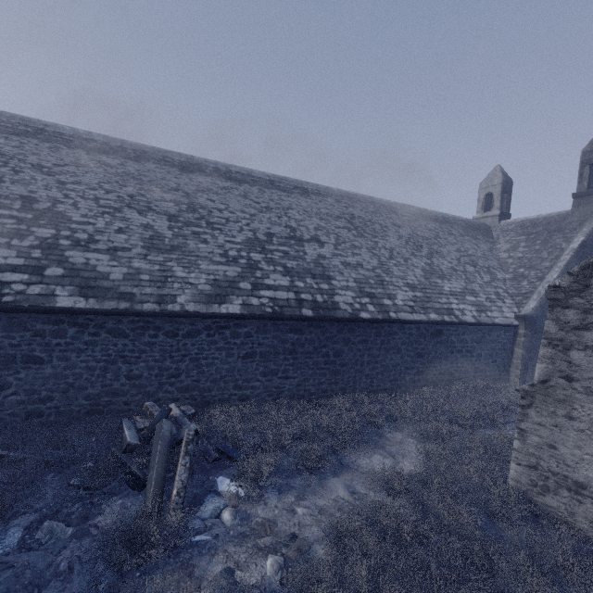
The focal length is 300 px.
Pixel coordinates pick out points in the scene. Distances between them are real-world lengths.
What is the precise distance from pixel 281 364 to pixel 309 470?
3.06 metres

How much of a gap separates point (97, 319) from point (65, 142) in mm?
8640

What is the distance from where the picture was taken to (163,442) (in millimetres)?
5672

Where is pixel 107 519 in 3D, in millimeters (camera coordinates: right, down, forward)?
(-2788, 3279, 4363)

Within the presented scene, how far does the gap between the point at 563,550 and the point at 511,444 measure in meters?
3.07

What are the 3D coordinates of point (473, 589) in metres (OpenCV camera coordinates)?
(2.06, 3.40, 3.44)

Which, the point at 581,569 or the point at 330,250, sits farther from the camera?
the point at 330,250

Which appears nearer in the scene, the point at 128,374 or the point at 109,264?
the point at 128,374

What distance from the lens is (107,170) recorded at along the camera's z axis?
10.7m

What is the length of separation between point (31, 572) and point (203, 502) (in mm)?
2120

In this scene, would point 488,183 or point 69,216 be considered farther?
point 488,183

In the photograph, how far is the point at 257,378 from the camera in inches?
327

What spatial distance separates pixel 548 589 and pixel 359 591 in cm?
226

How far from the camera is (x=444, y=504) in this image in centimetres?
491

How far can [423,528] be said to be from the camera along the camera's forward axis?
14.1 ft

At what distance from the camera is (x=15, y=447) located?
5.59 metres

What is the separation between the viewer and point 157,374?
24.0 ft

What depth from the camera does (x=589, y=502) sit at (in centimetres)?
476

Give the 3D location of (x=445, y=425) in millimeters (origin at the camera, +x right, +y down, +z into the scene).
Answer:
(3958, 3440, 7891)

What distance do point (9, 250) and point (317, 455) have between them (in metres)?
8.42

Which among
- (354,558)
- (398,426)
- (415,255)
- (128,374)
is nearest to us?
(354,558)

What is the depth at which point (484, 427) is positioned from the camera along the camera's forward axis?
8.48m

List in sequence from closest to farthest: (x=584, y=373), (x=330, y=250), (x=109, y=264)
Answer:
(x=584, y=373)
(x=109, y=264)
(x=330, y=250)
